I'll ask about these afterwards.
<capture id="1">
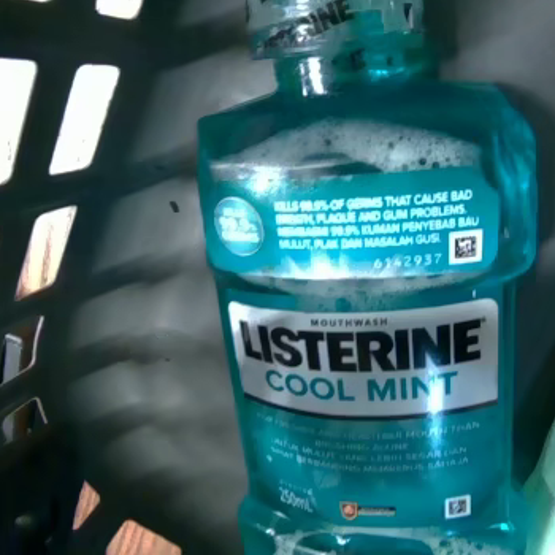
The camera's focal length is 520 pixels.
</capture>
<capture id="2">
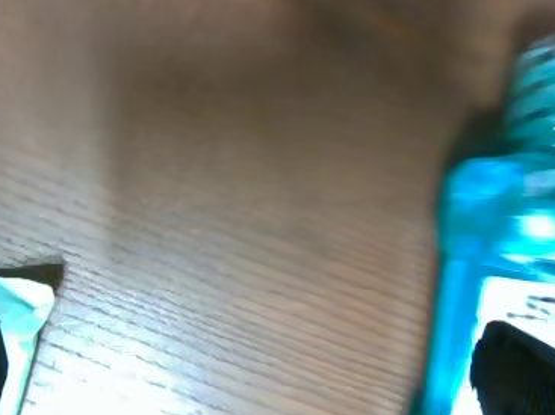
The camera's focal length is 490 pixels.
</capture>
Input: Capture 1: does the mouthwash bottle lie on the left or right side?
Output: right
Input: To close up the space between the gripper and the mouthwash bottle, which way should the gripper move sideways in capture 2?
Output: right
